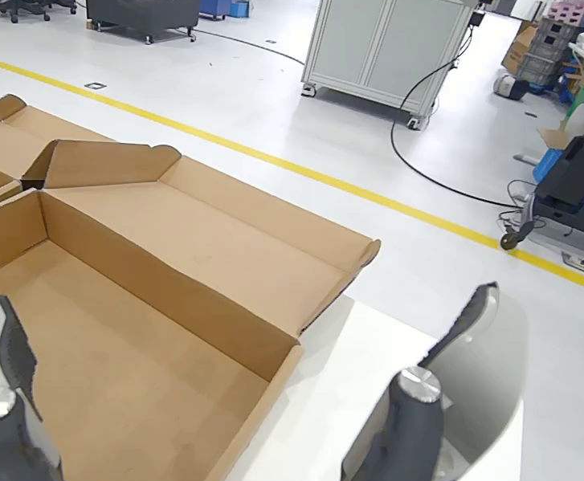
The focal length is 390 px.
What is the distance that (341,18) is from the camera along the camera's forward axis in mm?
2730

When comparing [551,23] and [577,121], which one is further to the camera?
[551,23]

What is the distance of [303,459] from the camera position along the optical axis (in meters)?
0.312

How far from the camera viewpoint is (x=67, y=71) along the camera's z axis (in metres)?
2.493

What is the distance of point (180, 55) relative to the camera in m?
3.291

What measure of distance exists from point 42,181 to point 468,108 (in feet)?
12.205

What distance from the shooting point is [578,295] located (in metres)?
1.661

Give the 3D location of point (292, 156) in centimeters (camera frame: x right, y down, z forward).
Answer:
(-0.9, -45.1, 213.5)

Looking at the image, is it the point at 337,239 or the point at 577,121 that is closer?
the point at 337,239

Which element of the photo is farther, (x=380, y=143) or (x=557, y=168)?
(x=380, y=143)

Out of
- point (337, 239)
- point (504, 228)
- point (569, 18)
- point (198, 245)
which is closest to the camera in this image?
point (198, 245)

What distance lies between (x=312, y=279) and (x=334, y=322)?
59 mm

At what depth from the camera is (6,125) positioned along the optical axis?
0.607 m

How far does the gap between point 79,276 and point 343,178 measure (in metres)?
1.760

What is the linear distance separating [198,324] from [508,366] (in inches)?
12.05

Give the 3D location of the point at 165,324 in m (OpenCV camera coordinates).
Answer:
(-0.127, 0.084, 0.364)

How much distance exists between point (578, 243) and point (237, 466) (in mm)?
2234

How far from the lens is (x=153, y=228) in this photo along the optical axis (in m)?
0.396

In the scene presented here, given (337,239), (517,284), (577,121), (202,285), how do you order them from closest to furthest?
(202,285), (337,239), (517,284), (577,121)

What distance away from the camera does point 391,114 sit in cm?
301.2

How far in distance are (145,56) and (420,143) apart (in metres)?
2.237

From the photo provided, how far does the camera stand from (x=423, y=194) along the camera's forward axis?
2083mm

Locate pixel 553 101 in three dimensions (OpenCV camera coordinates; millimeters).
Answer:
(2670, -1421, 4353)
